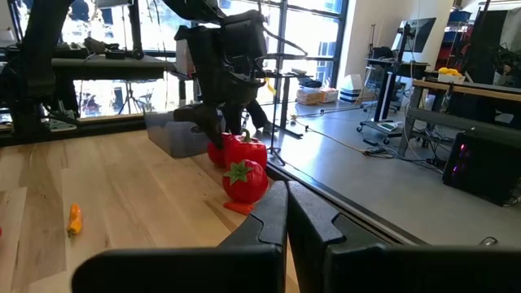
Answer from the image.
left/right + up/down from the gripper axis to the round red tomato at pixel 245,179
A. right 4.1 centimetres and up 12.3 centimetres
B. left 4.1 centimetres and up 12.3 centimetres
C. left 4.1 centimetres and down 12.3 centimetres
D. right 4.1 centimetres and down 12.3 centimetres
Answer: C
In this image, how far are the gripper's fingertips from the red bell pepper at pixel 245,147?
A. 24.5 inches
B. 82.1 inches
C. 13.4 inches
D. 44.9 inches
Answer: C
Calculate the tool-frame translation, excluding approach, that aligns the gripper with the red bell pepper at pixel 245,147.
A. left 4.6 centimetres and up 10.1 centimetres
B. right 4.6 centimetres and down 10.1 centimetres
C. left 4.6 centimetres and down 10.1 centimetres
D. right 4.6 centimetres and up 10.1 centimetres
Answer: C
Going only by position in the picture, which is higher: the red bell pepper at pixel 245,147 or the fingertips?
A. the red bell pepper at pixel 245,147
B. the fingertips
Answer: A
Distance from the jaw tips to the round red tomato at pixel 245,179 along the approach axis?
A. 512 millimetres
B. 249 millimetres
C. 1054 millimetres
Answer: B
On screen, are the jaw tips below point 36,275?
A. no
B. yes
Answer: A
